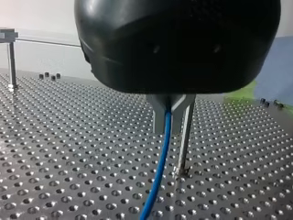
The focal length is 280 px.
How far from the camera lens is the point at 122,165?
30.7 centimetres

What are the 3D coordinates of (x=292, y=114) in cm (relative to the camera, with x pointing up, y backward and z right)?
(-0.9, -57.8, 30.1)

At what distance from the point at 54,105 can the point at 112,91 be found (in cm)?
16.1

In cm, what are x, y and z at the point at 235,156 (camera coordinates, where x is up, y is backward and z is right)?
(-5.9, -35.7, 11.5)

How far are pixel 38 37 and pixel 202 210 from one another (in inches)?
43.86

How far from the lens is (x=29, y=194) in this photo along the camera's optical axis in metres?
0.243

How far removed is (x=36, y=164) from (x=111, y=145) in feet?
0.309

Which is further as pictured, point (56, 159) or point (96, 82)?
point (96, 82)

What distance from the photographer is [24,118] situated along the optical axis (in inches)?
16.14

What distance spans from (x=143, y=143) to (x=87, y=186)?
0.119 metres

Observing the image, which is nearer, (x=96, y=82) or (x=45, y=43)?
(x=96, y=82)

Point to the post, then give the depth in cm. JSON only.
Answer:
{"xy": [185, 137], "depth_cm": 29.4}

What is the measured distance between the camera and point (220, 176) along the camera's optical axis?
1.006ft

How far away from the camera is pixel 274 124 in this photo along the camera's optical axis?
502 millimetres

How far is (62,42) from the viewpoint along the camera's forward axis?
115.7cm

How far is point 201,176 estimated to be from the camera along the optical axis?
300 millimetres

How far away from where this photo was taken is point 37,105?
472 millimetres

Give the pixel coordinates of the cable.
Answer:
[160,160]

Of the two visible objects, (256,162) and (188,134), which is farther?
(256,162)
